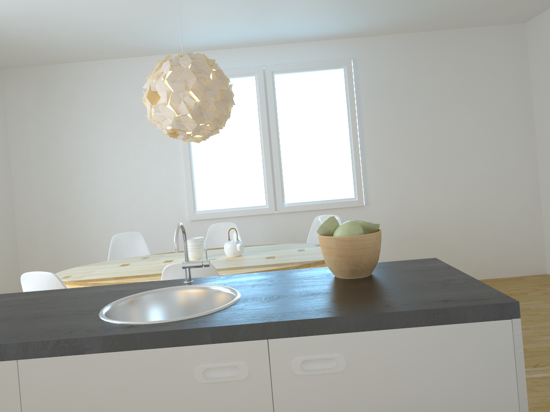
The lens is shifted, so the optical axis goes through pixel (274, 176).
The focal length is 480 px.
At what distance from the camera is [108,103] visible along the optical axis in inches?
202

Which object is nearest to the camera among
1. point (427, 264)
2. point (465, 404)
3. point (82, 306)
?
point (465, 404)

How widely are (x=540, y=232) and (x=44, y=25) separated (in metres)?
5.23

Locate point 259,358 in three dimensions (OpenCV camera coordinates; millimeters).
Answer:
(-36, 433, 1128)

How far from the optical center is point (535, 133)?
5089 millimetres

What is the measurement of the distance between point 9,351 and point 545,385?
2.73m

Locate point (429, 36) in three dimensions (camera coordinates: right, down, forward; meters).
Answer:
(1.66, -1.50, 5.10)

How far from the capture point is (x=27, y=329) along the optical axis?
4.09 ft

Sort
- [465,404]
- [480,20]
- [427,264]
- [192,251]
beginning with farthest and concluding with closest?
[480,20]
[192,251]
[427,264]
[465,404]

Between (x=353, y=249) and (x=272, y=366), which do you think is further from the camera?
(x=353, y=249)

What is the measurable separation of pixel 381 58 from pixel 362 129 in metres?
0.79

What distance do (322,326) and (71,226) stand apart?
4635 mm

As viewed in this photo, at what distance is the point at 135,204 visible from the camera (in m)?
5.13

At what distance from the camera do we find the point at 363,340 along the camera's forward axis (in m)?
1.13

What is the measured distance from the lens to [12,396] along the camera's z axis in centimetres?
113

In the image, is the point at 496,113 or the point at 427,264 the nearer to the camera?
the point at 427,264

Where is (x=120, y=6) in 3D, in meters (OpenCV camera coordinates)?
(-1.19, -1.31, 3.66)

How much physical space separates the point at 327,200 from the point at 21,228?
3.31 m

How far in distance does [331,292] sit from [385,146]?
3.94 metres

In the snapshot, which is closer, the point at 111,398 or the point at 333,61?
the point at 111,398

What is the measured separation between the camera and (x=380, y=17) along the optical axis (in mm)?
4478

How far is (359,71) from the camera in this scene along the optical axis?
201 inches

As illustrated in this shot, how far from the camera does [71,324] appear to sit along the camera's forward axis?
1251mm
